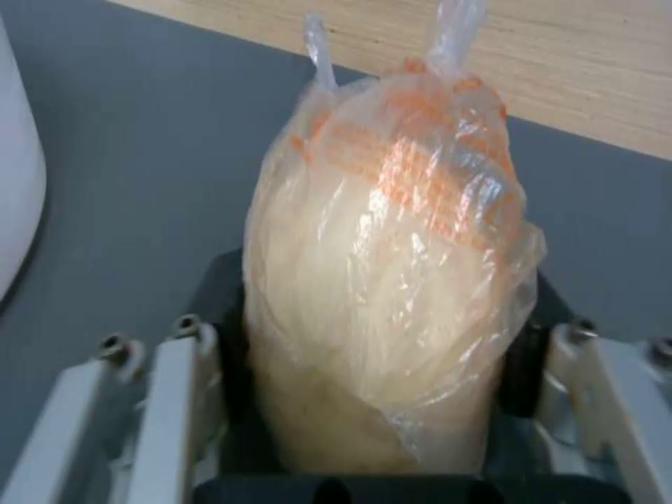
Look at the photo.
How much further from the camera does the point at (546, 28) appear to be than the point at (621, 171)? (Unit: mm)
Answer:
85mm
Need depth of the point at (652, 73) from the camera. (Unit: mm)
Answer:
214mm
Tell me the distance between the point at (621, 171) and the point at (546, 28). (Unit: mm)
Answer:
127mm
